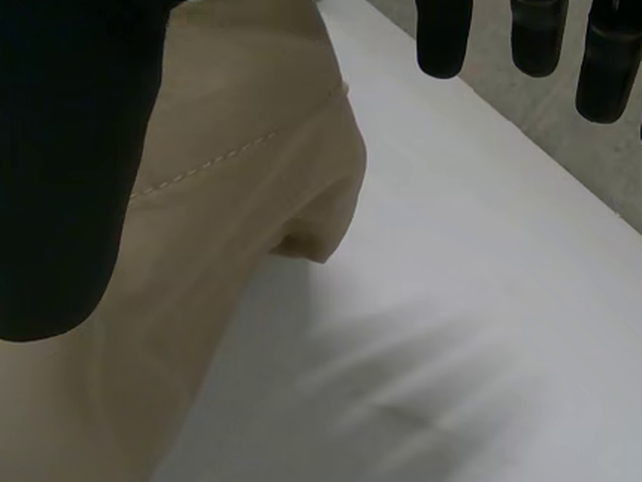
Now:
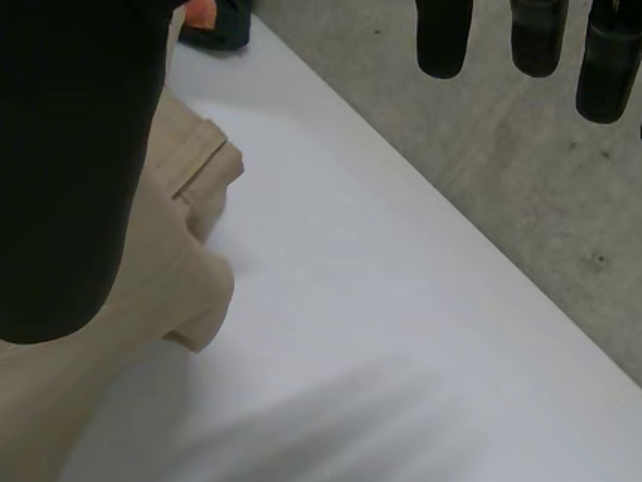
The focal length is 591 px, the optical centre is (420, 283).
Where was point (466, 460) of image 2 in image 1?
[584, 387]
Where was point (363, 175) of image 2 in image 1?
[448, 115]
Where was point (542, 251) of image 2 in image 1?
[636, 188]
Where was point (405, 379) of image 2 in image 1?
[515, 308]
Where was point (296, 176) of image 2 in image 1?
[385, 115]
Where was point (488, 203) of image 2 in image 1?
[576, 141]
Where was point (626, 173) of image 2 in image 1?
out of view
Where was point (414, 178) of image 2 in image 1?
[497, 119]
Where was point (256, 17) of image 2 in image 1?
out of view
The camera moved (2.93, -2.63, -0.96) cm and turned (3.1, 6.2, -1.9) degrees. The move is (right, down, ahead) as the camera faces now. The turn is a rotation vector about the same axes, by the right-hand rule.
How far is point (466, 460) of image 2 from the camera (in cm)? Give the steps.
Same point in image 1: (584, 387)
Lens distortion: small
With the camera's turn undone = (584, 387) rotated by (-3.1, -6.2, 1.9) degrees = (514, 422)
Shift in x = 514 - 466 = 48 px
Pixels from centre = 514 - 420 = 94 px
Depth = (focal length * move right - pixels from centre * move ahead) / shift = (591 * 2.93 - 94 * (-0.96)) / 48 = (1731.63 - (-90.24)) / 48 = 1821.87 / 48 = 38.0 cm
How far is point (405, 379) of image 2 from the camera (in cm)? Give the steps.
Same point in image 1: (515, 308)
Lens distortion: small
With the camera's turn undone = (515, 308) rotated by (-3.1, -6.2, 1.9) degrees = (449, 342)
Shift in x = 449 - 405 = 44 px
Pixels from centre = 449 - 420 = 29 px
Depth = (focal length * move right - pixels from centre * move ahead) / shift = (591 * 2.93 - 29 * (-0.96)) / 44 = (1731.63 - (-27.84)) / 44 = 1759.47 / 44 = 40.0 cm
